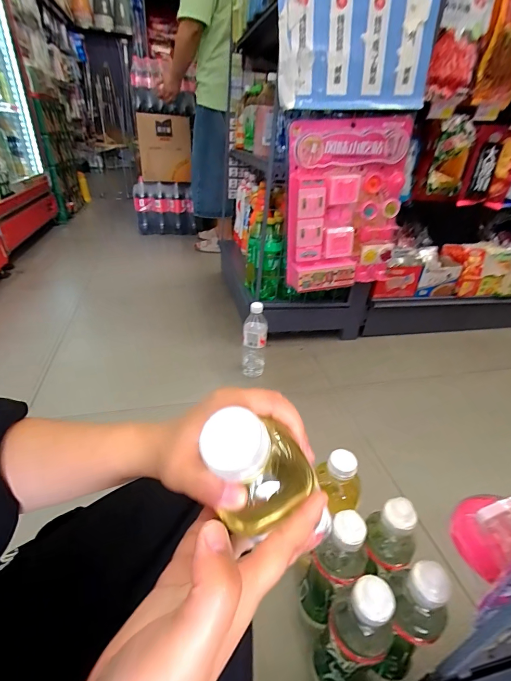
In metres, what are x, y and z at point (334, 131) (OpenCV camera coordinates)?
(0.195, -0.519, 0.835)

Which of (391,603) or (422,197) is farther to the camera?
(422,197)

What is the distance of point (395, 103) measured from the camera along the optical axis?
82.5 cm

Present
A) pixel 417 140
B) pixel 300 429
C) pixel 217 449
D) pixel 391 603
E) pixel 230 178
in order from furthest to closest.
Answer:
pixel 230 178 → pixel 417 140 → pixel 391 603 → pixel 300 429 → pixel 217 449

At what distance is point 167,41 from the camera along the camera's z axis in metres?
1.983

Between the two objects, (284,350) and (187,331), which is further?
(187,331)

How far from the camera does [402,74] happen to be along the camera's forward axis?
0.798 meters

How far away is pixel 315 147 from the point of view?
0.838 m

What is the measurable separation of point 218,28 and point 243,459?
187.8 cm

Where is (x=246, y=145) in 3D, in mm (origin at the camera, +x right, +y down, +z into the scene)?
(-37, -782, 1351)

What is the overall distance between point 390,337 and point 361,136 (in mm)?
655

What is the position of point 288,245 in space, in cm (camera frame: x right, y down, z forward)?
(9.3, -27.2, 96.3)

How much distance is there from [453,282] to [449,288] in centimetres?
2.4

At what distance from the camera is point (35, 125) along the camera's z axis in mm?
1681

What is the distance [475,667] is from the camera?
1.171ft

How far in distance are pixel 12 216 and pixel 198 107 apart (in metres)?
0.992

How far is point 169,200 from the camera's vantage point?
6.407 ft

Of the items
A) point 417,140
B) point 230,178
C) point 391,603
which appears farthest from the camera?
point 230,178

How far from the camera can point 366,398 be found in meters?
0.992

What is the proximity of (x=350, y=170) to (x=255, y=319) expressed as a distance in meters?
0.471

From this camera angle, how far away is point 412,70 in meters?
0.799

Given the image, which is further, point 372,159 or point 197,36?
point 197,36

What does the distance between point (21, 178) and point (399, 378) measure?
1.949m
